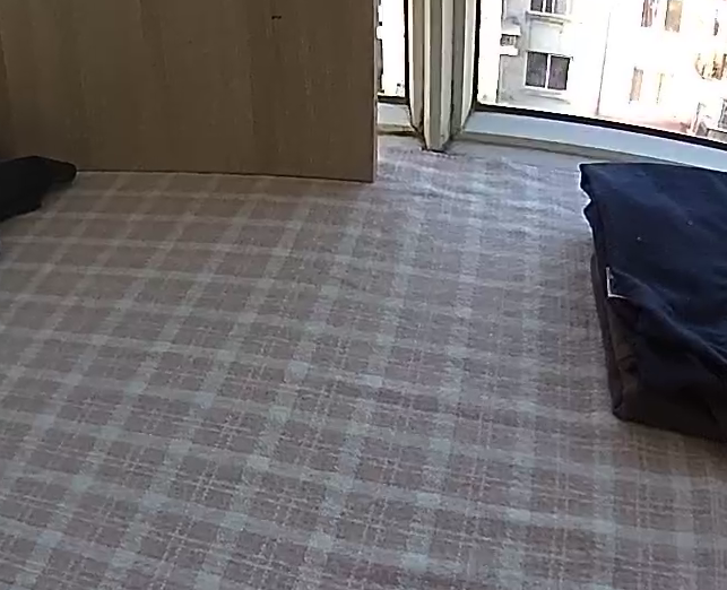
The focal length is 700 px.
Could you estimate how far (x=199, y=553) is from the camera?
32.9 centimetres

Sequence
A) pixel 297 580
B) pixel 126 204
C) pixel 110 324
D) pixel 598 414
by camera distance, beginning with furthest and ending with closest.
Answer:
pixel 126 204
pixel 110 324
pixel 598 414
pixel 297 580

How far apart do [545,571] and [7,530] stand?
11.39 inches

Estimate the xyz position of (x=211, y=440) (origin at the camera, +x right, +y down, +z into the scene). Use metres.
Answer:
(-0.086, 0.082, 0.387)

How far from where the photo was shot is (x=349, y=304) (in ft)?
1.582

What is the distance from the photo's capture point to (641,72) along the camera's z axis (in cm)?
64.0

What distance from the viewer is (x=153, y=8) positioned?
56.8 centimetres

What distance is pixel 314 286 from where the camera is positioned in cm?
49.9

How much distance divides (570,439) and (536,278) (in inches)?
6.04

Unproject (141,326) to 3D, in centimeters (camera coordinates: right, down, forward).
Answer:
(-15.3, 1.9, 46.9)

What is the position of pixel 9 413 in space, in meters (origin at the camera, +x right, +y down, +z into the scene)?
(-0.227, 0.071, 0.404)

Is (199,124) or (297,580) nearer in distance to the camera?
(297,580)

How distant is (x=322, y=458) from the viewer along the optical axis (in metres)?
0.376

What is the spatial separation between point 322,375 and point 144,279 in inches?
6.93

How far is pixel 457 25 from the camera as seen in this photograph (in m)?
0.611

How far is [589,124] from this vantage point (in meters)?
0.684

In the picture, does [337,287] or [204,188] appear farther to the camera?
[204,188]

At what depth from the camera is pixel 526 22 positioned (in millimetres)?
637

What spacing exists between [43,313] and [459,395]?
0.308 m

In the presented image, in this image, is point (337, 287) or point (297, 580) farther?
point (337, 287)

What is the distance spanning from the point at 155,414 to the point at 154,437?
0.75 inches

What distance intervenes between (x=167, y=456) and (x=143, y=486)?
0.025 metres

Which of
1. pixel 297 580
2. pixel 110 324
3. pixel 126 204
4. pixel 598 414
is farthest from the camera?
pixel 126 204
